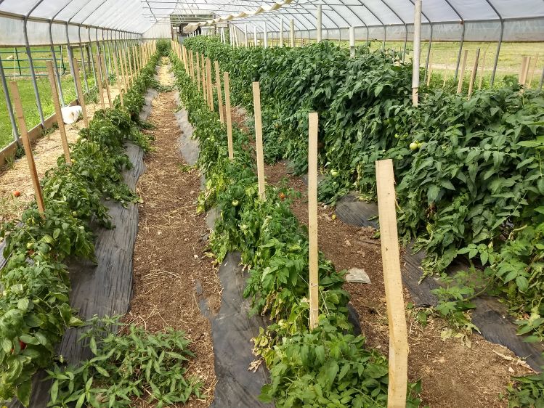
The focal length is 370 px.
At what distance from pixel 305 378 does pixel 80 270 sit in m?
2.44

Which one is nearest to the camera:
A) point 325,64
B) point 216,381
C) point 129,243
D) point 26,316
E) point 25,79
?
point 26,316

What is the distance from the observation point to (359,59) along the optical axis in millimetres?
4771

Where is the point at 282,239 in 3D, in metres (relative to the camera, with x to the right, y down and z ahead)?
(0.07, 0.26, 2.72)

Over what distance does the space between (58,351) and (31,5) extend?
6.77 m

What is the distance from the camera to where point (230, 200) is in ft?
11.9

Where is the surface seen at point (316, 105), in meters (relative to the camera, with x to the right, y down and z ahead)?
(0.65, -1.45, 5.48)

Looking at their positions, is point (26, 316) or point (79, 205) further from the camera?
point (79, 205)

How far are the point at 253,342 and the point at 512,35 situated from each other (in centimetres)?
655

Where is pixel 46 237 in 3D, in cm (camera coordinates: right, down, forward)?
(-162, 24, 268)

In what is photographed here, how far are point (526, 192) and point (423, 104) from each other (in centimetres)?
141

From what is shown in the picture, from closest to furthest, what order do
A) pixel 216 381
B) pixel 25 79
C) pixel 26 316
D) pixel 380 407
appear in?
pixel 380 407
pixel 26 316
pixel 216 381
pixel 25 79

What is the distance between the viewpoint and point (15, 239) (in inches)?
105

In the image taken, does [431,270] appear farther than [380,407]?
Yes

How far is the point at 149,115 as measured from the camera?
10832 millimetres

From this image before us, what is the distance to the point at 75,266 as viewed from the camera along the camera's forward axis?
3.32 metres

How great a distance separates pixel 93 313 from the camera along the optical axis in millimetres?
3077

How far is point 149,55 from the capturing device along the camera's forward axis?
24180 millimetres

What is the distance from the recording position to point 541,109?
9.05ft

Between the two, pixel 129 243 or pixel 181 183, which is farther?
pixel 181 183

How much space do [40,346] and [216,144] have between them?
3.51 metres

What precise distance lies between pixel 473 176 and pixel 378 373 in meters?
1.87

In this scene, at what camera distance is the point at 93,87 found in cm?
1296
